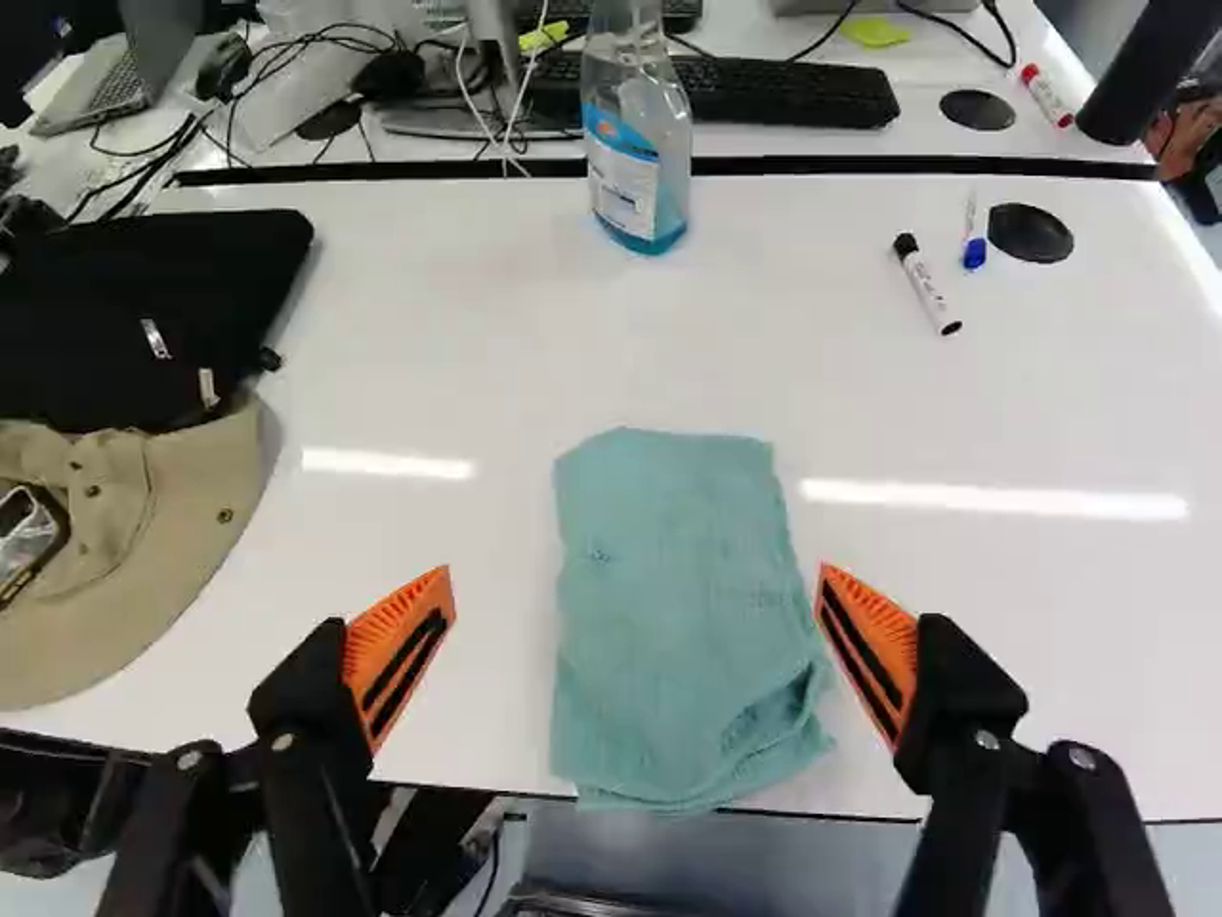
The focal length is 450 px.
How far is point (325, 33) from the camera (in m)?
0.56
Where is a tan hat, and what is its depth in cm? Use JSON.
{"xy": [182, 554], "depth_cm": 34.0}
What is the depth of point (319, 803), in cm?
9.1
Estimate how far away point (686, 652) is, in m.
0.27
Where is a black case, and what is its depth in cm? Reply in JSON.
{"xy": [155, 304], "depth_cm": 39.2}
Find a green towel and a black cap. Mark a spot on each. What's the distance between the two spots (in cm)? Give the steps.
Green towel: at (680, 612), depth ≈ 28.3 cm
Black cap: at (907, 247), depth ≈ 43.9 cm
Gap in the image plane ≈ 39.0 cm
Depth gap = 43.9 − 28.3 = 15.6 cm
Total distance = √(gap in the image plane² + depth gap²) = √(39.0² + 15.6²) = 42.0 cm
